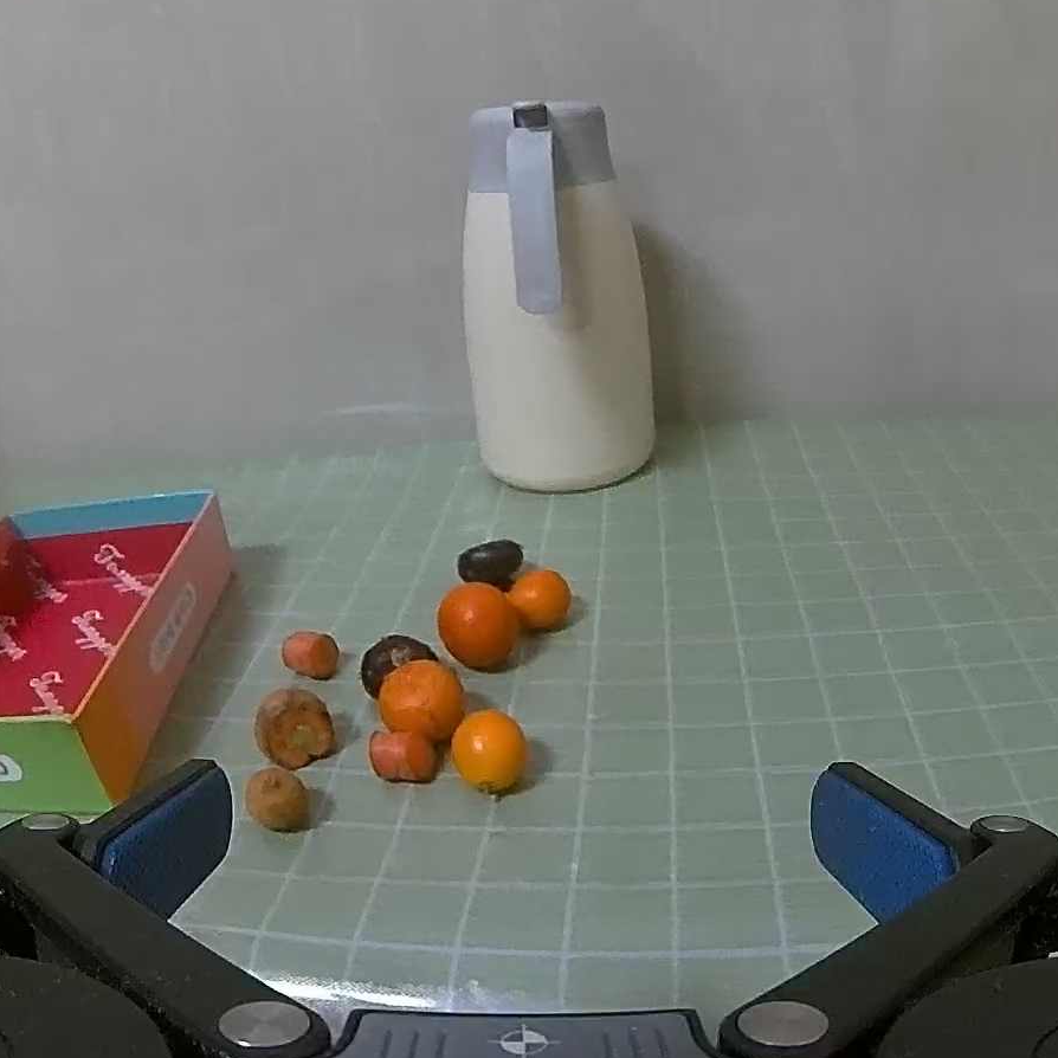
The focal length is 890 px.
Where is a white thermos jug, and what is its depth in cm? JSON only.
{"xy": [555, 285], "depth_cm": 50.0}
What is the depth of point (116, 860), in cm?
9.1
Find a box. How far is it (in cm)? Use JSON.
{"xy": [23, 691], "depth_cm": 44.6}
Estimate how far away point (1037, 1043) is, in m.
0.049
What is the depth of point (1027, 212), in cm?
60.1
